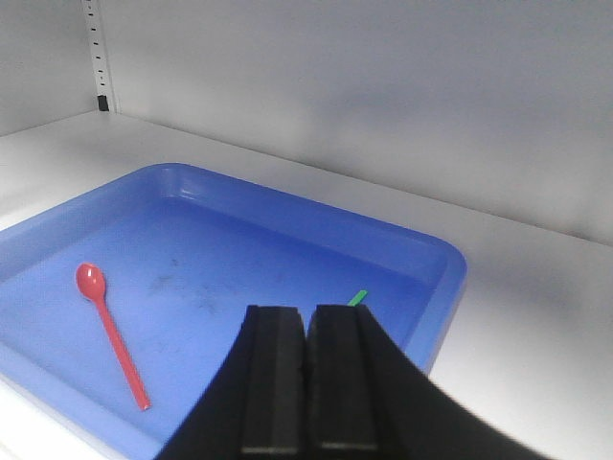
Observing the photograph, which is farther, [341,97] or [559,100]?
[341,97]

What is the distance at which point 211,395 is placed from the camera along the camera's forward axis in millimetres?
83

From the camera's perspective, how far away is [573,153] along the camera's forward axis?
440 millimetres

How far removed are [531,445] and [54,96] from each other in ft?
2.296

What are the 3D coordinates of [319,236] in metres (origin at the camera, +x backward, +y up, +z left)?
(-0.420, -0.019, -0.013)

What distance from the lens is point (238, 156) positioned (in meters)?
0.601

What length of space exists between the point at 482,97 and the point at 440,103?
0.134 ft

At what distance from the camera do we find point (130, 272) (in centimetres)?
37.7

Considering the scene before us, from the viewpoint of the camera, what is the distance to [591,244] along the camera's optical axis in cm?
44.8

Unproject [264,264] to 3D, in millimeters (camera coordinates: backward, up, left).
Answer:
(-392, -42, 33)

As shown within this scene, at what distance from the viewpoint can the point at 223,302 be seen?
350mm

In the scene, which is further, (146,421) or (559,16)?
(559,16)

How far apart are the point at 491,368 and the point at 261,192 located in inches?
9.58

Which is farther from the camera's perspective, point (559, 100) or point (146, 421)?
point (559, 100)

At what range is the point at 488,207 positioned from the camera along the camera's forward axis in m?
0.501

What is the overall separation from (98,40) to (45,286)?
1.509ft

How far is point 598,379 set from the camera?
0.306 metres

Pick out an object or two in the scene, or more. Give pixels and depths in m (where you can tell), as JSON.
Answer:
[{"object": "green spoon", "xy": [356, 298]}, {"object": "red spoon", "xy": [110, 335], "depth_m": 0.313}]
